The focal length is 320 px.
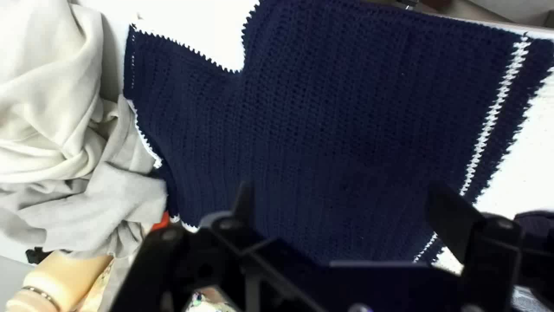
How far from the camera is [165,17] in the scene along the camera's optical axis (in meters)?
0.435

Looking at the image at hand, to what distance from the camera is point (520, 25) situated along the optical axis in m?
0.354

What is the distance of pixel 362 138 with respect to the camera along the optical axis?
1.364ft

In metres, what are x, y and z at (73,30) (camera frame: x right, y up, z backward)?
(-0.282, 0.173, -0.435)

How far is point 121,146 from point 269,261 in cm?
47.5

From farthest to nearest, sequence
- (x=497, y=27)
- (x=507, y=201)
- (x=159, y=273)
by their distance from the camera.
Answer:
1. (x=507, y=201)
2. (x=497, y=27)
3. (x=159, y=273)

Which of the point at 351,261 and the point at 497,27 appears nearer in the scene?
the point at 497,27

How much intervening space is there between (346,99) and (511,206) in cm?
27.9

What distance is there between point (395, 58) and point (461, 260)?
0.294 metres

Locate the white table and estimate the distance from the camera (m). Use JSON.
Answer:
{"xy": [194, 17], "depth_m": 0.423}

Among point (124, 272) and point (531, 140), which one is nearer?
point (531, 140)

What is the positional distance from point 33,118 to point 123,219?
181mm

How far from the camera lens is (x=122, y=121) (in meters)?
0.492

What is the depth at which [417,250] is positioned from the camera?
0.495 meters

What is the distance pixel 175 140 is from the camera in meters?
0.469

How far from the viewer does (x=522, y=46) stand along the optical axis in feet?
1.124

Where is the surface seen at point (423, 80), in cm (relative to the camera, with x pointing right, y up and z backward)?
(17.2, 9.1, -37.9)

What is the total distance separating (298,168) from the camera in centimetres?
44.9
